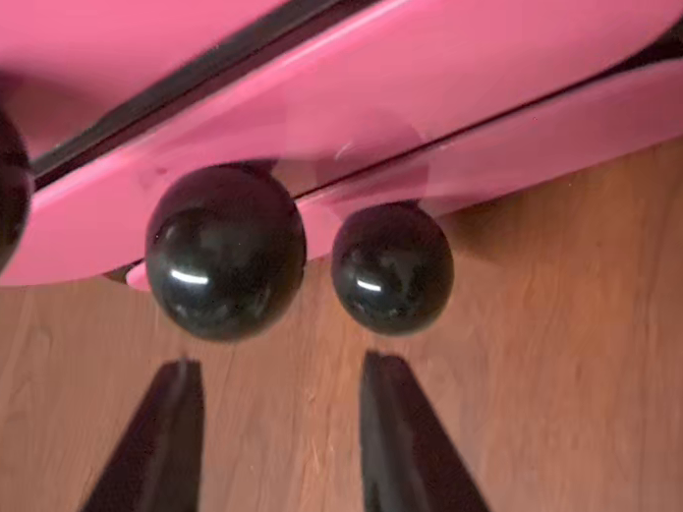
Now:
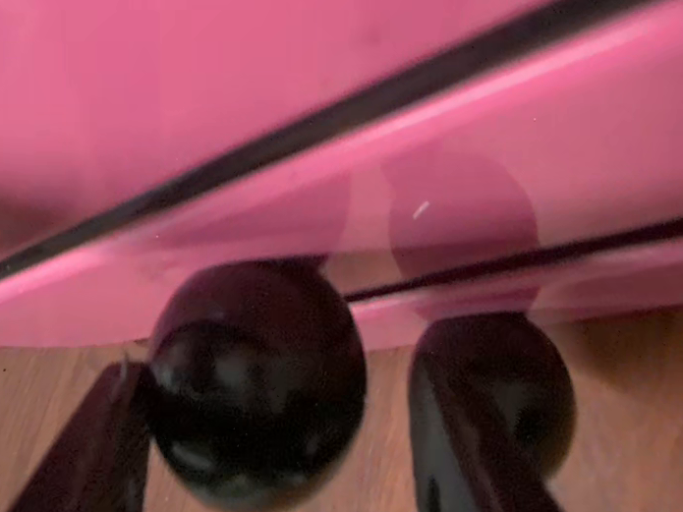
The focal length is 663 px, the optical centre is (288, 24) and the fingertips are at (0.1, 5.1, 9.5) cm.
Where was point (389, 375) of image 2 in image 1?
[317, 284]
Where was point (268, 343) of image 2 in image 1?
[237, 217]
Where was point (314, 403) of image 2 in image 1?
[270, 259]
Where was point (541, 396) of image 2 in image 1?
[428, 262]
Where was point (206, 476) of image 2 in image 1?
[197, 307]
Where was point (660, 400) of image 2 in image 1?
[516, 263]
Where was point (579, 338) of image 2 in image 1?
[458, 225]
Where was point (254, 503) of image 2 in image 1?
[227, 329]
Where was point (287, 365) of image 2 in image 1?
[250, 231]
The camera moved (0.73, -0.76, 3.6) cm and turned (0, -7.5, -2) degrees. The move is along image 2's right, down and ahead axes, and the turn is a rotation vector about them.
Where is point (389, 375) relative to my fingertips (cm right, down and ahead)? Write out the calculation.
Match in image 1: (317, 284)
Lens distortion: small
Corrected for the turn = (317, 284) rotated by (0, 7.5, 2) degrees = (396, 290)
Parallax in y = 290 - 375 = -85 px
Pixels from centre = 290 - 24 = 266 px
Depth = (focal length * move down - pixels from centre * move ahead) / parallax = (663 * (-0.76) - 266 * 3.6) / (-85) = (-503.88 - 957.6) / (-85) = -1461.48 / (-85) = 17.2 cm
Right of the camera ~ 2.6 cm
Down from the camera ~ 8.5 cm
Offset = (right, down, depth) - fingertips = (2.6, 8.5, 17.2) - (0.1, 5.1, 9.5) = (2.5, 3.4, 7.7) cm
Would the fingertips close on that exact spot? no
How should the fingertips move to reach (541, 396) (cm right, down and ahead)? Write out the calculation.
Match in image 1: (428, 262)
Lens distortion: small
Corrected for the turn = (428, 262) rotated by (0, 7.5, 2) degrees = (513, 277)
Parallax in y = 277 - 396 = -119 px
Pixels from centre = 277 - 24 = 253 px
Depth = (focal length * move down - pixels from centre * move ahead) / parallax = (663 * (-0.76) - 253 * 3.6) / (-119) = (-503.88 - 910.8) / (-119) = -1414.68 / (-119) = 11.9 cm
Right of the camera ~ 4.6 cm
Down from the camera ~ 6.2 cm
Offset = (right, down, depth) - fingertips = (4.6, 6.2, 11.9) - (0.1, 5.1, 9.5) = (4.5, 1.1, 2.4) cm
Would the fingertips close on that exact spot? no
